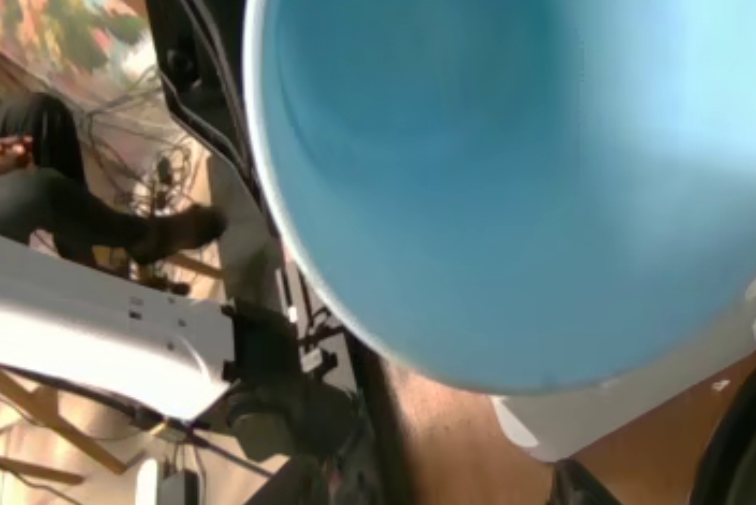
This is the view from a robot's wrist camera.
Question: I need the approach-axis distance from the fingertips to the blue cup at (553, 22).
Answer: Looks like 2.3 inches.

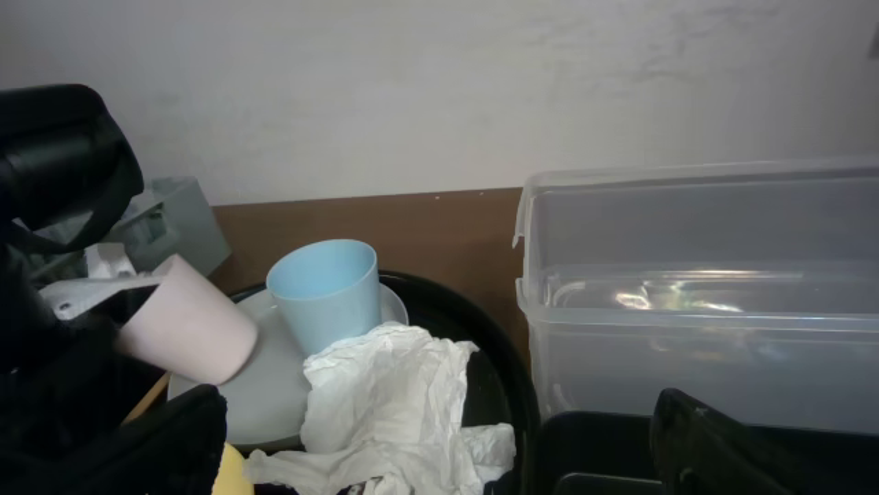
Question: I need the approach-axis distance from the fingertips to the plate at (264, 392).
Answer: Looks like 7.4 inches.

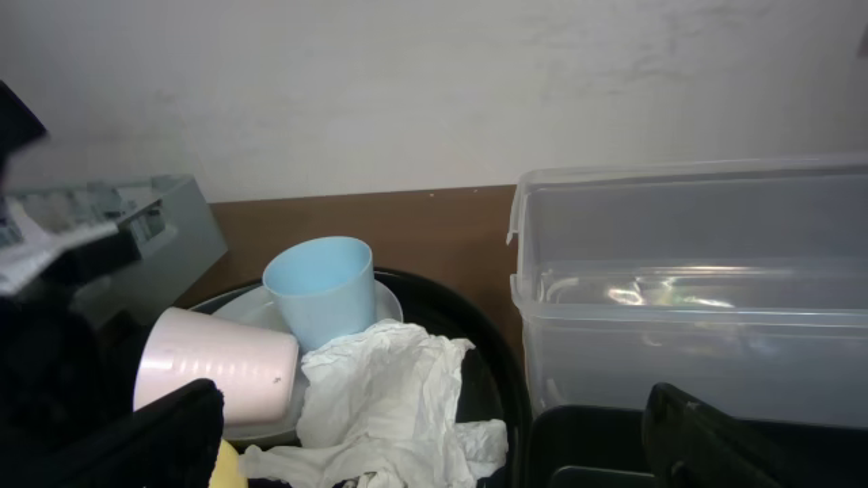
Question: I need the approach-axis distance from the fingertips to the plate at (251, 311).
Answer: Looks like 10.7 inches.

